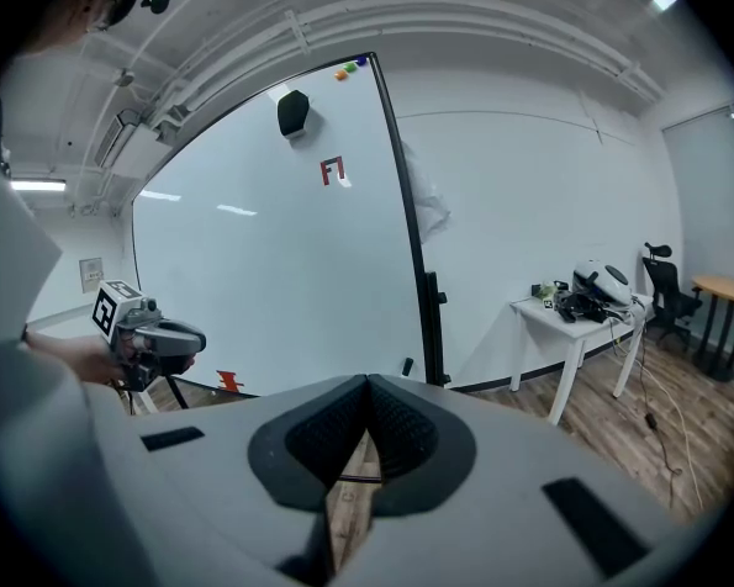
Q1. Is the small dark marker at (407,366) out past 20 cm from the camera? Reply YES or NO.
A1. YES

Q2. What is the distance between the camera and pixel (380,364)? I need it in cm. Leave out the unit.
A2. 42.0

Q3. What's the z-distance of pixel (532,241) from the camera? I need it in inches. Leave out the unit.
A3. 41.7

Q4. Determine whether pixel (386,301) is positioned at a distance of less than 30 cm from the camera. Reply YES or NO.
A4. NO

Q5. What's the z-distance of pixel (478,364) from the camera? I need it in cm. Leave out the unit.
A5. 128.4

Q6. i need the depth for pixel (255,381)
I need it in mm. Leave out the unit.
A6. 496

